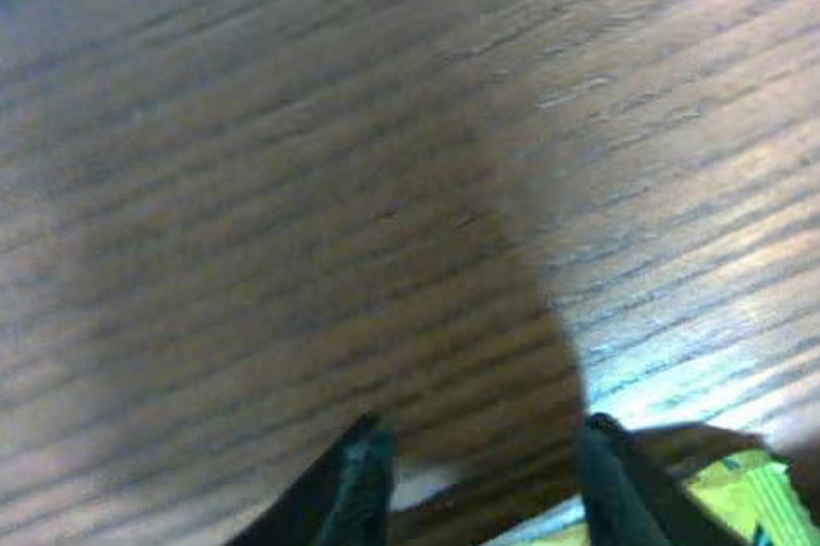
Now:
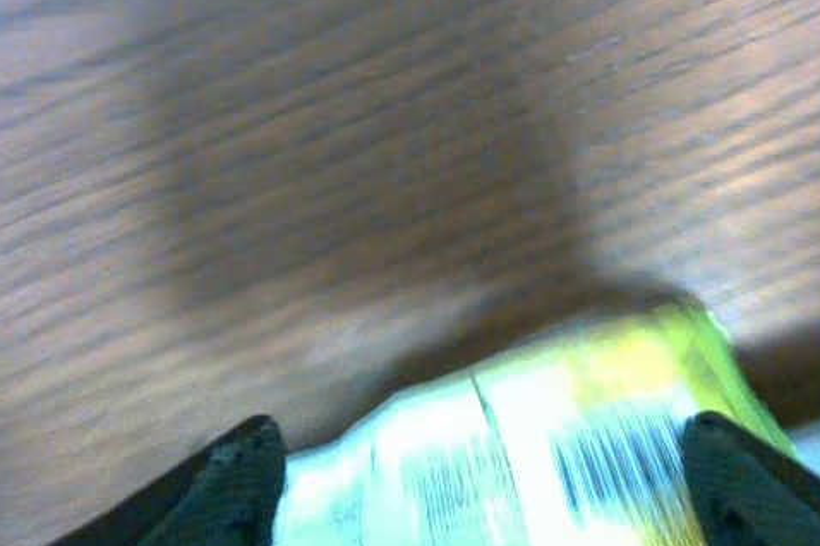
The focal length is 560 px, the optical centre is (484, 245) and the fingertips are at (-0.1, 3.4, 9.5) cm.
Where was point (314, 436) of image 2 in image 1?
out of view
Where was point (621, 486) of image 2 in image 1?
out of view
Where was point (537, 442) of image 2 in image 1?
out of view
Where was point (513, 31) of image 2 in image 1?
[468, 73]
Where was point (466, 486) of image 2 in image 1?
out of view
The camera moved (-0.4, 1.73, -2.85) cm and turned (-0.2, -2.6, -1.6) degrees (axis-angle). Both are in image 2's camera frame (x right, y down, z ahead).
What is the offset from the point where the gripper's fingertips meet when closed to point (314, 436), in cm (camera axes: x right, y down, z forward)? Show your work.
Same point in image 1: out of view, so can't triangulate
Estimated depth ≈ 13.1 cm
Right of the camera = (x - centre x) · depth / focal length = (314 - 484) · 13.1 / 560 = -4.0 cm
Down from the camera = (y - centre y) · depth / focal length = (436 - 245) · 13.1 / 560 = 4.5 cm
Offset = (right, down, depth) - fingertips = (-4.0, 4.5, 13.1) - (-0.1, 3.4, 9.5) = (-3.9, 1.1, 3.6) cm
Would the fingertips close on that exact spot? no
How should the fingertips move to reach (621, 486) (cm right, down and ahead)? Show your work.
Same point in image 1: out of view, so can't triangulate
Estimated depth ≈ 9.9 cm
Right of the camera = (x - centre x) · depth / focal length = (621 - 484) · 9.9 / 560 = 2.4 cm
Down from the camera = (y - centre y) · depth / focal length = (486 - 245) · 9.9 / 560 = 4.3 cm
Offset = (right, down, depth) - fingertips = (2.4, 4.3, 9.9) - (-0.1, 3.4, 9.5) = (2.5, 0.9, 0.4) cm
Would the fingertips close on that exact spot? maybe
